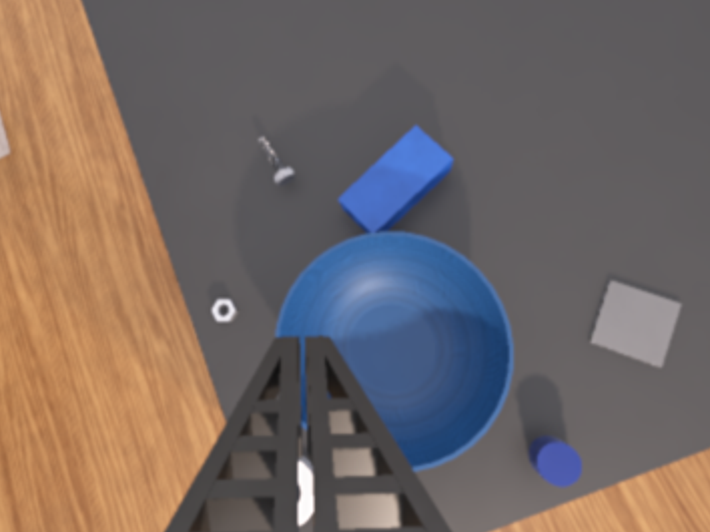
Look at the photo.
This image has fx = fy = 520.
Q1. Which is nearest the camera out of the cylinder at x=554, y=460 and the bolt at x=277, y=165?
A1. The cylinder is closer to the camera.

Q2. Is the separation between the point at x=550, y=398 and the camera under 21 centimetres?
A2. No.

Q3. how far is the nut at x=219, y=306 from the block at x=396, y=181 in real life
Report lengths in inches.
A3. The distance is about 7.8 inches.

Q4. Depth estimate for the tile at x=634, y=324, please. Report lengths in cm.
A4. Maybe 44.7 centimetres.

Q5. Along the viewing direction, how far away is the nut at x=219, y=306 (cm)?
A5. The nut at x=219, y=306 sits about 48.0 centimetres away.

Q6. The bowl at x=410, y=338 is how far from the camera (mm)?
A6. Close to 463 millimetres.

